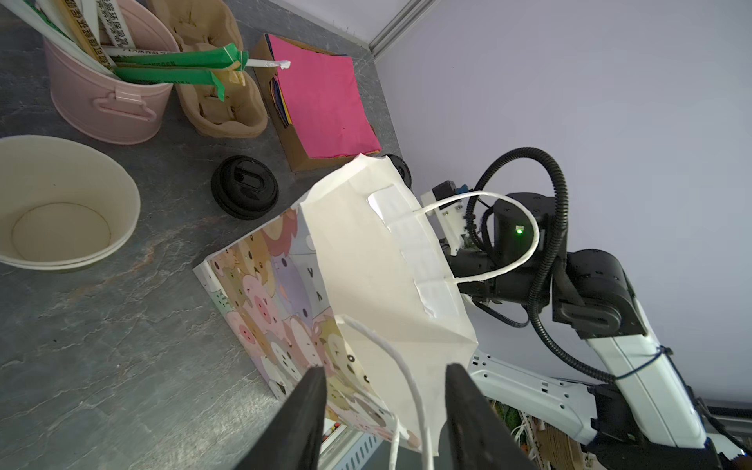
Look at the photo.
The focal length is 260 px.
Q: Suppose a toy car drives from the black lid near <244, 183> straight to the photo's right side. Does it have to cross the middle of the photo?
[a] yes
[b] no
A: a
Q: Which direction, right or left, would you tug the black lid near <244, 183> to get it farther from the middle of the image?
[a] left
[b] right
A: a
